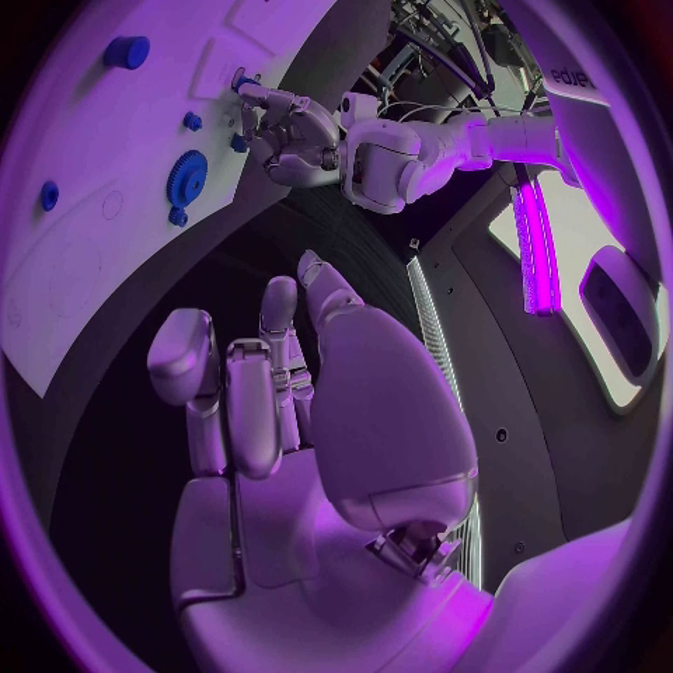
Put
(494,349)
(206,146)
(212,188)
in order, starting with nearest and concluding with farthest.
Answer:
(206,146), (212,188), (494,349)

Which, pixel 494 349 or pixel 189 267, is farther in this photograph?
pixel 494 349

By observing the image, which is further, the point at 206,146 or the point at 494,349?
the point at 494,349

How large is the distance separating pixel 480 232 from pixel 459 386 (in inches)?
61.57

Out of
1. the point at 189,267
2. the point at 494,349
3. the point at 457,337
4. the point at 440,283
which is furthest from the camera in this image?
the point at 440,283

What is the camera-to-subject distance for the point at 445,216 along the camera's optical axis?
2.339 meters

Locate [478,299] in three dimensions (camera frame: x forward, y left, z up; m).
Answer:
(1.529, -1.460, 0.293)

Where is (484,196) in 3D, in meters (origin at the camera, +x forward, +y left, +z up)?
(1.807, -2.085, 1.522)

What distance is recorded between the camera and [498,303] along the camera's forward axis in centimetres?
131.8

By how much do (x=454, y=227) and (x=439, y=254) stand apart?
419mm

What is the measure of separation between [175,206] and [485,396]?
180.1 centimetres

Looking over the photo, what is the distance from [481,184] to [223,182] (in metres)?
3.238

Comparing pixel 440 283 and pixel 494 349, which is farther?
pixel 440 283

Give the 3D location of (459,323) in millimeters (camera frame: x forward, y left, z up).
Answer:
(1652, -1286, 105)

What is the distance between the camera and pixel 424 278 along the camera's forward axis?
7.880 ft

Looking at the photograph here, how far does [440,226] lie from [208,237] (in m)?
3.104

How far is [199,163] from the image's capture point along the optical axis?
0.519ft

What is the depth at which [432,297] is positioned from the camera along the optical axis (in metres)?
2.123

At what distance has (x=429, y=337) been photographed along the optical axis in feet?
6.274

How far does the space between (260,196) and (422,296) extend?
2290mm

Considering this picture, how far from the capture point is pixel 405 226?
2574 millimetres

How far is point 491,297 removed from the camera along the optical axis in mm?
1399

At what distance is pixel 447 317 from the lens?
71.06 inches
